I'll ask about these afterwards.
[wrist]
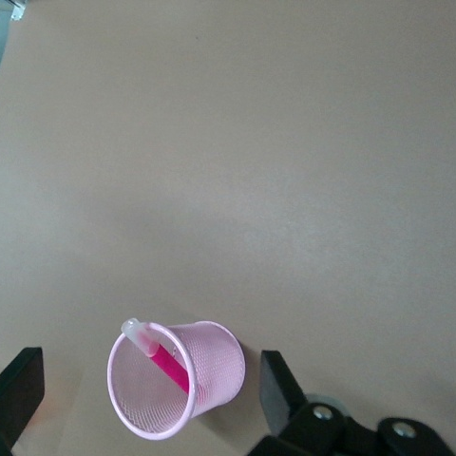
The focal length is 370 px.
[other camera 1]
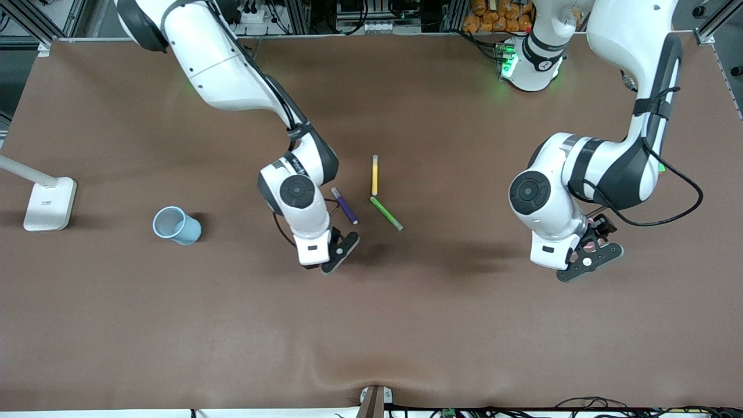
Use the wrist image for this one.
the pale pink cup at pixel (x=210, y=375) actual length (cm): 12.8
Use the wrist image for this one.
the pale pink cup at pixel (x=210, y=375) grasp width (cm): 8.4
